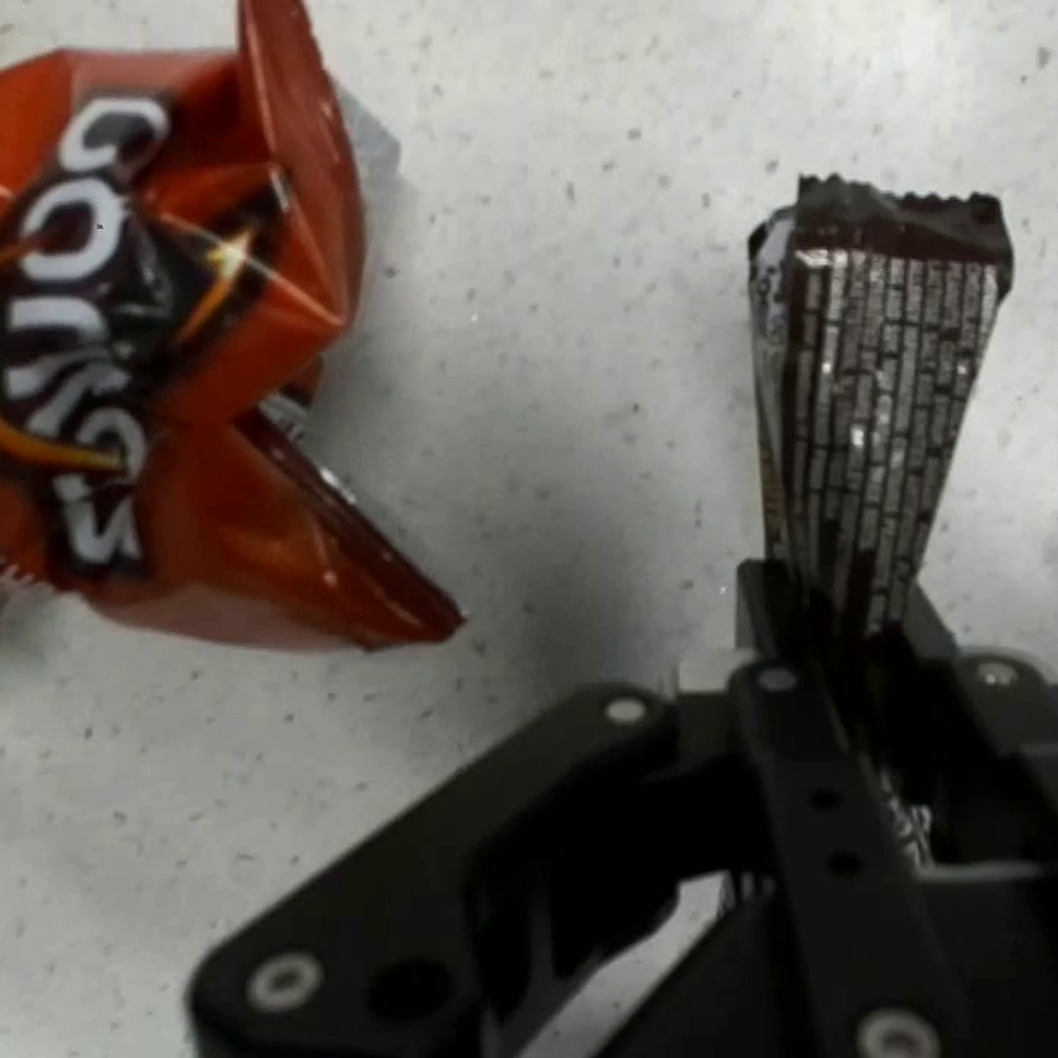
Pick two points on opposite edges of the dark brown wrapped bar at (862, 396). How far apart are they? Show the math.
Physical size ~ 5.6 cm
Endpoints: (833, 619), (889, 193)
Apparent size = sqrt((889 - 833)**2 + (619 - 193)**2) = 430 px
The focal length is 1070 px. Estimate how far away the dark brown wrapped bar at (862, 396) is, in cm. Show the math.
Depth = focal length * physical size / apparent size = 1070 * 5.6 / 430 = 13.9 cm
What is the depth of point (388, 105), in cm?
20.5
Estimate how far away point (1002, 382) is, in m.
0.20
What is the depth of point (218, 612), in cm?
16.5
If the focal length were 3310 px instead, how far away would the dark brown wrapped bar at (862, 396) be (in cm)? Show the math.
Depth = focal length * physical size / apparent size = 3310 * 5.6 / 430 = 43.1 cm
